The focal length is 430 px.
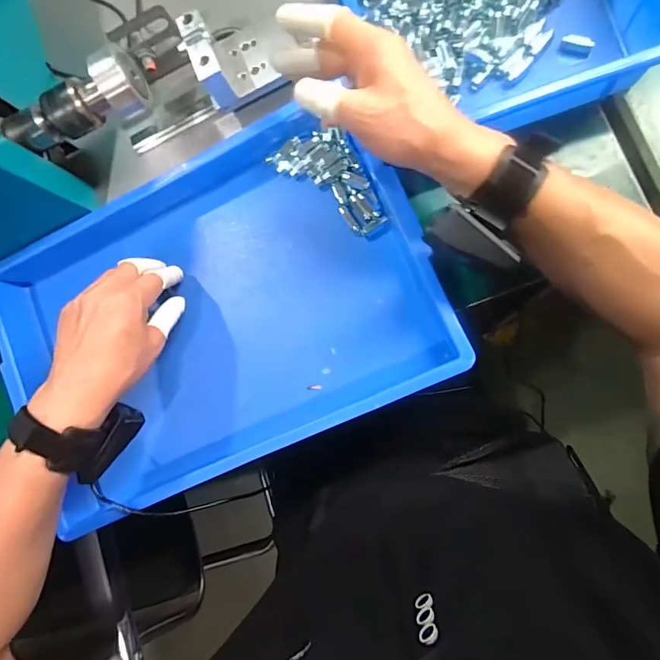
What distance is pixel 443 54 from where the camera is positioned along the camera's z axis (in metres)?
0.407

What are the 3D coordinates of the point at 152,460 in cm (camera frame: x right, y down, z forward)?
(-18.4, 13.5, 44.8)

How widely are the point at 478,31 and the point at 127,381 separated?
0.438 m

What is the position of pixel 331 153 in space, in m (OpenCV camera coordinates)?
(0.002, -0.170, 0.418)

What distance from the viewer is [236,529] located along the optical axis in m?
0.893

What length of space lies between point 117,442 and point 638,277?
42.9 cm

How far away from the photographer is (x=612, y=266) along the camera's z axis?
294 mm

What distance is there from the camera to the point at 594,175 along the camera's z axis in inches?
15.32

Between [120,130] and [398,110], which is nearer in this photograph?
[398,110]

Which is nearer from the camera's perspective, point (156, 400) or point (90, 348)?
point (90, 348)

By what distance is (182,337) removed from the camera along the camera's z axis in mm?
452

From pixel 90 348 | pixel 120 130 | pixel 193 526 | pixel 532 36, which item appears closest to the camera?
pixel 90 348

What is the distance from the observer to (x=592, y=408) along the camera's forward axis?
91.9 centimetres

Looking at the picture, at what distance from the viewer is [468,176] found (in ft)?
0.978

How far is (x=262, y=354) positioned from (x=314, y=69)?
254 millimetres

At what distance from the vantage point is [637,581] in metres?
0.223

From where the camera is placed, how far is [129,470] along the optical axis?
1.461ft

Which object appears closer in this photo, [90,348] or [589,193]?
[589,193]

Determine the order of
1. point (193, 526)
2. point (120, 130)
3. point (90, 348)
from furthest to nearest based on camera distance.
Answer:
point (193, 526) → point (120, 130) → point (90, 348)

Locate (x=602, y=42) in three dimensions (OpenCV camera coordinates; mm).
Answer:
(246, -260, 389)

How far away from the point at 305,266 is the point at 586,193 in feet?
0.818

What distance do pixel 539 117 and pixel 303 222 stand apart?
0.239 m

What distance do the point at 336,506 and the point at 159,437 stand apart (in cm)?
20.2
